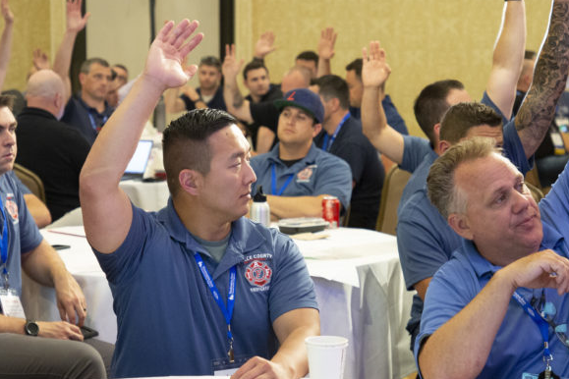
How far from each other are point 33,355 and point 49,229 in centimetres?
148

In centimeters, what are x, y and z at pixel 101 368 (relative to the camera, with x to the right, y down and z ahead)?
(-59, 58, 337)

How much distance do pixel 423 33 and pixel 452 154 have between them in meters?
8.92

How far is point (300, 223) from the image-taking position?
4.59 m

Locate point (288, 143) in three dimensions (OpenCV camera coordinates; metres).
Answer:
(0.02, -0.22, 5.21)

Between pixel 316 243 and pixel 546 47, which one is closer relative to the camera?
pixel 546 47

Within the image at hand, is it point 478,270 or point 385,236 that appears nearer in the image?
point 478,270

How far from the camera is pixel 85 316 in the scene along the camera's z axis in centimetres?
375

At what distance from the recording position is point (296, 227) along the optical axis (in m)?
4.54

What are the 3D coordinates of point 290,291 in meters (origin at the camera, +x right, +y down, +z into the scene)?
(0.01, 0.27, 2.77)

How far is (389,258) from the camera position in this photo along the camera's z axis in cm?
412

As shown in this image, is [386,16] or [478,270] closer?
[478,270]

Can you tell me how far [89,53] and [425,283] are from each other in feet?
26.1

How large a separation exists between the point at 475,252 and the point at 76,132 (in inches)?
139

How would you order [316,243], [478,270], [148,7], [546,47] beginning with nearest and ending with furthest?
[478,270]
[546,47]
[316,243]
[148,7]

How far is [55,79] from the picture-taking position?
6.23 m

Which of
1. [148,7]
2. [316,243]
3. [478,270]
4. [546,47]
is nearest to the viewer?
[478,270]

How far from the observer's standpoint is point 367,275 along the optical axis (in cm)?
399

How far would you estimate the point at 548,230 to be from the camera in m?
2.56

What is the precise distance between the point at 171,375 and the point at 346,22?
9.11 meters

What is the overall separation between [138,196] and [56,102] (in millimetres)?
754

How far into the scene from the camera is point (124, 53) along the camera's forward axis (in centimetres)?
1062

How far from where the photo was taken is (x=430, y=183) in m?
2.64
